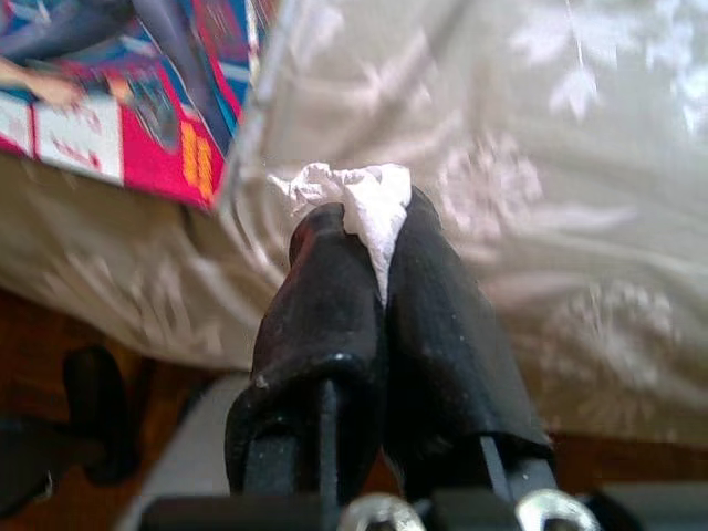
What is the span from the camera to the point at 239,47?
0.729 ft

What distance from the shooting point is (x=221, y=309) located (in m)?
0.266

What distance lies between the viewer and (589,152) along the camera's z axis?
0.818ft

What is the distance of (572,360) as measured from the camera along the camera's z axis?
0.899ft

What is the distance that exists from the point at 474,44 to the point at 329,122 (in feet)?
0.305

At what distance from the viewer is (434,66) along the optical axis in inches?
9.56

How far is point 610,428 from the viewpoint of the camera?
32.1cm

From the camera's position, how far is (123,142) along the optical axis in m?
0.223

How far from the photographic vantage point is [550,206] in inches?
9.78

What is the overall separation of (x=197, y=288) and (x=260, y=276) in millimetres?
40

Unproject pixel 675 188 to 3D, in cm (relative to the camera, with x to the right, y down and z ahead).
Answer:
(18.7, -4.2, 25.2)

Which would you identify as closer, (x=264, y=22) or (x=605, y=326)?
(x=264, y=22)

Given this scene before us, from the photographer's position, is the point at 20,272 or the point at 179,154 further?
the point at 20,272

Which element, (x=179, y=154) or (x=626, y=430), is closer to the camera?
(x=179, y=154)

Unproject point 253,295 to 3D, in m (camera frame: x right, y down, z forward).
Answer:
(-0.056, 0.020, 0.260)

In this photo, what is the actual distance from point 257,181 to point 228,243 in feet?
0.131

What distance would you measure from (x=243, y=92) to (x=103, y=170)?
0.081m

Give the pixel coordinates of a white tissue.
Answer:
(361,200)
